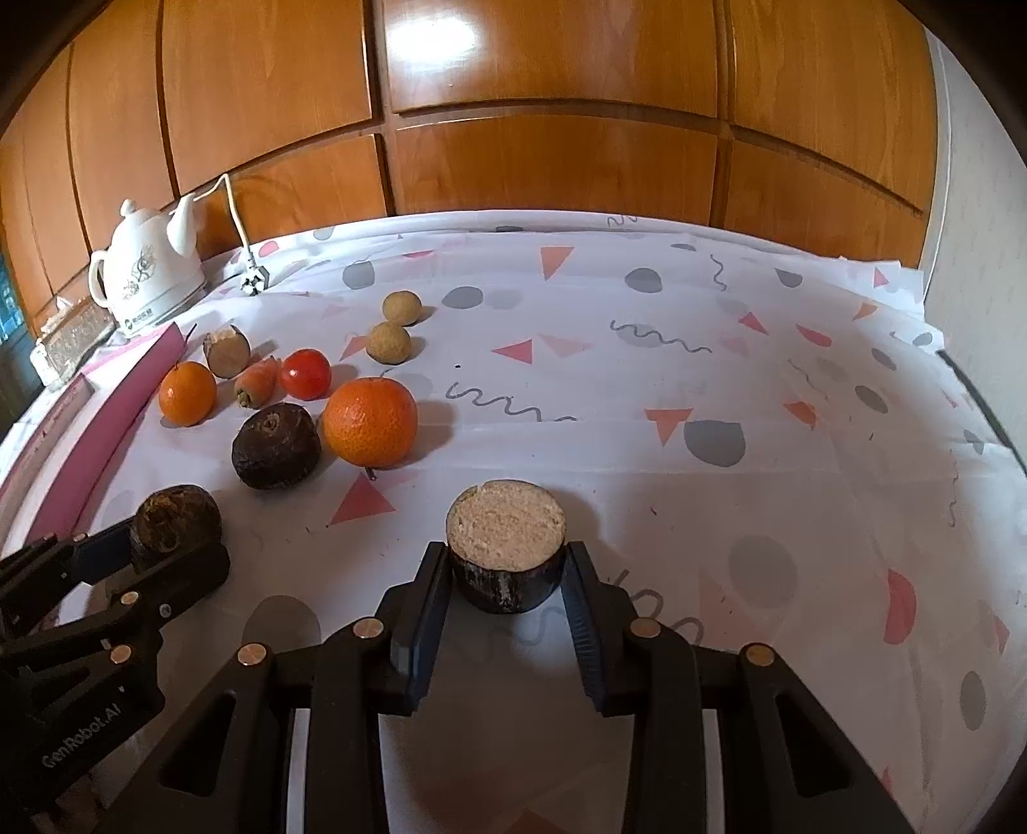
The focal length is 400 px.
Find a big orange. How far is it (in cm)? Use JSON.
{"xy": [369, 418], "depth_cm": 14.3}
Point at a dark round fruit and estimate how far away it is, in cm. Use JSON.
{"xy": [276, 447], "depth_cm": 14.3}
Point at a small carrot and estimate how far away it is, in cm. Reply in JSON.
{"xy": [255, 386], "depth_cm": 18.8}
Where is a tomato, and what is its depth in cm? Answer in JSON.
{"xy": [305, 374], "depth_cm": 19.0}
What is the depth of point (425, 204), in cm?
40.0
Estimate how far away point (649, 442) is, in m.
0.166
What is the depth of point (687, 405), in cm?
18.3
